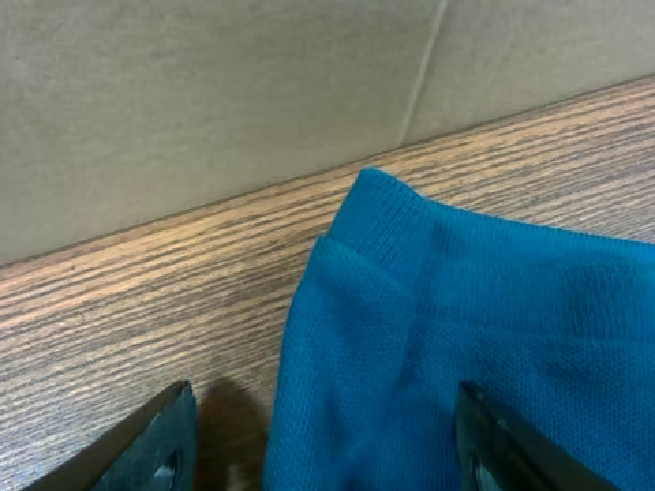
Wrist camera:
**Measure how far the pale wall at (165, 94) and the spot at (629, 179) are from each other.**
13.6 centimeters

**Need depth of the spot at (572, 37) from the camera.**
12.6 centimeters

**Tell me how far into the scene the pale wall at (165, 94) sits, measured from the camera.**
9.3 centimeters

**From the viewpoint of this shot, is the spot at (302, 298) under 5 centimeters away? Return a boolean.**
false

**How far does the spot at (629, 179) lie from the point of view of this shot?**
13.6 centimeters

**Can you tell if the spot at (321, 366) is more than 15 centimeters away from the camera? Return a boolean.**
false

